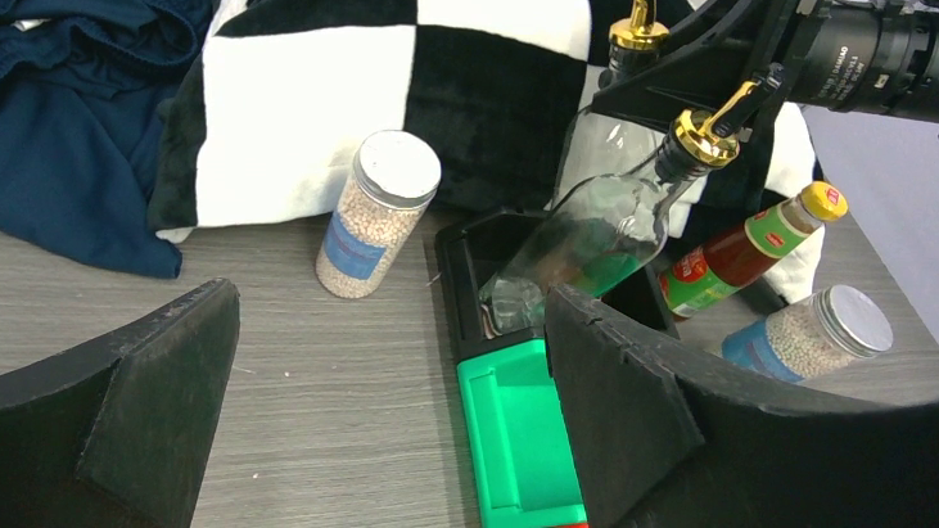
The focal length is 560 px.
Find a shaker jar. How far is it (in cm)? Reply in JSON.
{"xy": [393, 180], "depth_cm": 35.3}
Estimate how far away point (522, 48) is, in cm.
42.0
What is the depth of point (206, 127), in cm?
39.3
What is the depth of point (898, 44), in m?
0.286
